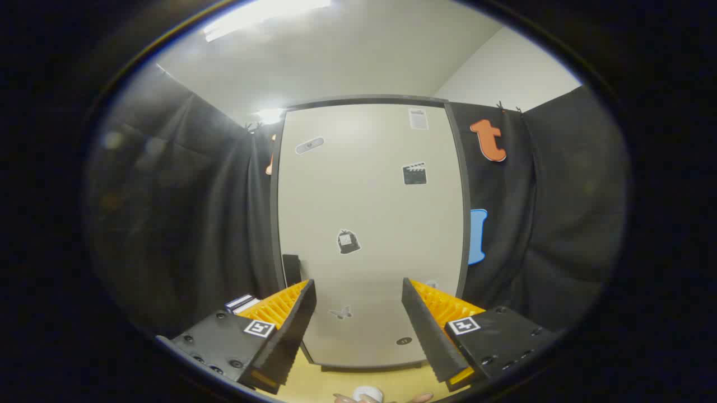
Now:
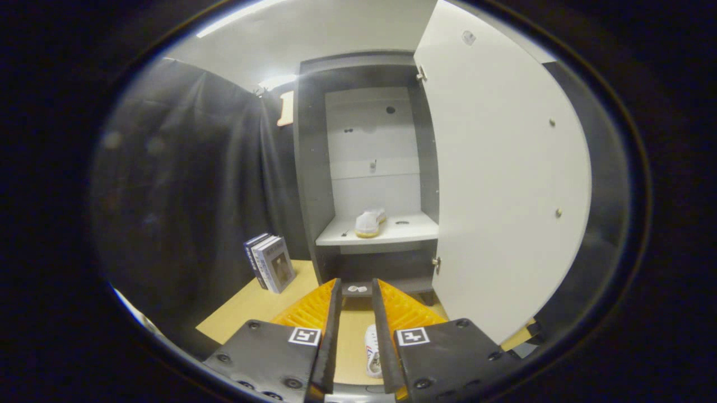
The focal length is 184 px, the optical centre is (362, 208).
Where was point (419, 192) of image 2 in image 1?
hidden
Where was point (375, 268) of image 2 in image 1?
hidden
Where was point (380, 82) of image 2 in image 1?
hidden
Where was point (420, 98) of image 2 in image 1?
hidden
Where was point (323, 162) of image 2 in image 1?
hidden
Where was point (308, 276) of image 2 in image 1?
hidden
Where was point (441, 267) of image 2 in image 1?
hidden
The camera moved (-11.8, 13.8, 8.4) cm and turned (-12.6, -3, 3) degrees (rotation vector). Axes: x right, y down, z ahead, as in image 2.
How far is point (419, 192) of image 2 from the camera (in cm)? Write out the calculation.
Match in image 1: hidden, so can't triangulate
Estimated depth: about 68.1 cm
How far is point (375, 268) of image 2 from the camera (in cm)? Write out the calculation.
Match in image 1: hidden, so can't triangulate
Estimated depth: about 61.4 cm
